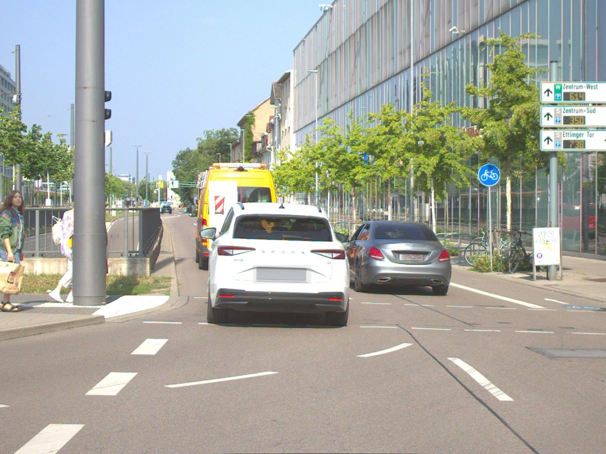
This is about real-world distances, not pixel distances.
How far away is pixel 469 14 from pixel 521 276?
87.8 ft

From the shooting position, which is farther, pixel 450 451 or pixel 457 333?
pixel 457 333

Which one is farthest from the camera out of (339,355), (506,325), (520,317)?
(520,317)

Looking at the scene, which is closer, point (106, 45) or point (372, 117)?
point (106, 45)

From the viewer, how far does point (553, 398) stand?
1132cm

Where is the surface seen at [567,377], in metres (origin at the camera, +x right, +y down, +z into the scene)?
(2.60, 1.47, 12.75)

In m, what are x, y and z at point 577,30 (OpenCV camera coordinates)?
(9.04, -6.45, 42.72)

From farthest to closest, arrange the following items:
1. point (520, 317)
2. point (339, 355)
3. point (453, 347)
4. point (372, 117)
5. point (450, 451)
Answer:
point (372, 117)
point (520, 317)
point (453, 347)
point (339, 355)
point (450, 451)

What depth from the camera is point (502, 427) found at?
9.68 metres

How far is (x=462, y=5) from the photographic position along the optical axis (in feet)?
196

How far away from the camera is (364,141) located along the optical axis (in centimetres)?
6583

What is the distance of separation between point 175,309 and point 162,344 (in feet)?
14.3

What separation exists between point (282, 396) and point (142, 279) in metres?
13.4

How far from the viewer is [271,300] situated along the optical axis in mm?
15652

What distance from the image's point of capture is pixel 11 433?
9102mm

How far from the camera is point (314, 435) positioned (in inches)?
361

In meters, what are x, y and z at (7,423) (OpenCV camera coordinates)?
(-2.14, 1.42, 9.43)

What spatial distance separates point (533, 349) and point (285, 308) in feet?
9.89

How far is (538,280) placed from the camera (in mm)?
31618

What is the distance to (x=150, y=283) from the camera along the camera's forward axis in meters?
24.0

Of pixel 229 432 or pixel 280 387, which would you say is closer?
pixel 229 432

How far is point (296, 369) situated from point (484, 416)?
3140 mm

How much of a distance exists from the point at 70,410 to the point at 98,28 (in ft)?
32.2
